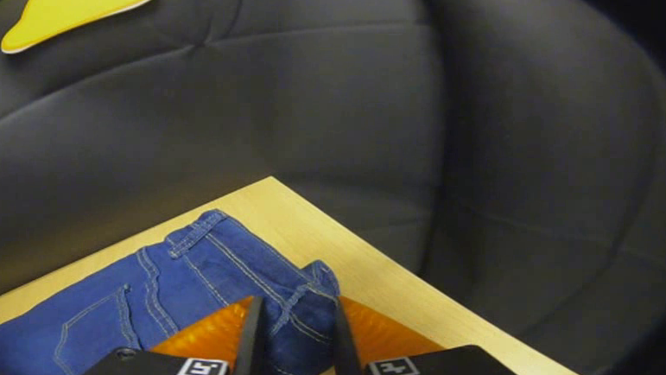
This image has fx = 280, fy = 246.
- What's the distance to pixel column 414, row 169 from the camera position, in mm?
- 456 mm
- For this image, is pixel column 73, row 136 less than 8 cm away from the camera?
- no
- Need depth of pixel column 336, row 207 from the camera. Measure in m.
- 0.440 m
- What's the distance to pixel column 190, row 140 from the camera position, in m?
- 0.249 m
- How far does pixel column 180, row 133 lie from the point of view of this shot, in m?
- 0.237 m
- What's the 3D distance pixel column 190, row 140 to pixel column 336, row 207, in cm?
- 25.9 cm
